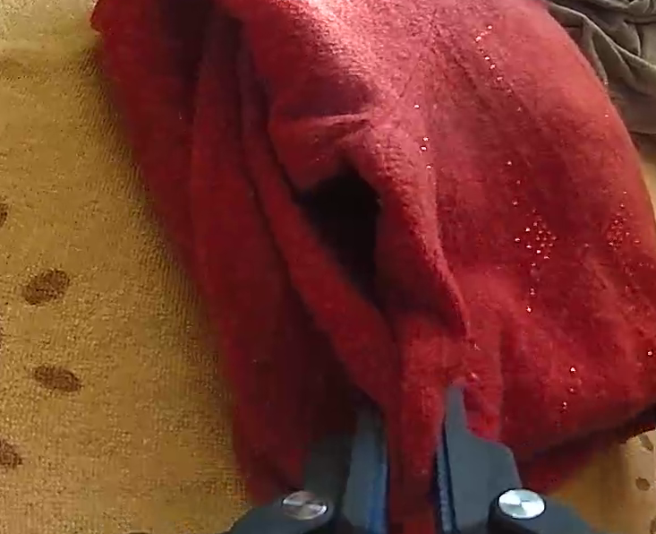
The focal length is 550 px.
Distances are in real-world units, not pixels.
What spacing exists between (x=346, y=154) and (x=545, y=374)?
83 mm

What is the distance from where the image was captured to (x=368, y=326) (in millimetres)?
115

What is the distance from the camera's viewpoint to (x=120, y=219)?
6.03 inches

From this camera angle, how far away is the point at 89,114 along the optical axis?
161 millimetres

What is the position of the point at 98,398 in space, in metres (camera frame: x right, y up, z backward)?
(-0.059, -0.033, -0.130)

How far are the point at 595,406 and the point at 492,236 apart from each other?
0.061 meters

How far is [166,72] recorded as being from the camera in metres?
0.158

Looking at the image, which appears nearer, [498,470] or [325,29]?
[498,470]

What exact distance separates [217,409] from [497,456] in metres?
0.081

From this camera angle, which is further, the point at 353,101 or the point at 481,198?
the point at 481,198

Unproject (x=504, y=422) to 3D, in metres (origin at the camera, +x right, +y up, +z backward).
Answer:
(0.047, -0.042, -0.139)

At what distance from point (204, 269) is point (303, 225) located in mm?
31

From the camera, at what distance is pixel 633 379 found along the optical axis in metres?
0.158

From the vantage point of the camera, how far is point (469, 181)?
0.154 m

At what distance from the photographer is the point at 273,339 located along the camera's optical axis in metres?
0.132

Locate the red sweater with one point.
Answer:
[420,147]

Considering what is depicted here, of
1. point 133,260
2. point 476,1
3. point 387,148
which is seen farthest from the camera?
point 476,1

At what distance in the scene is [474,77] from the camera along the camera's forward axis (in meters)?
0.169
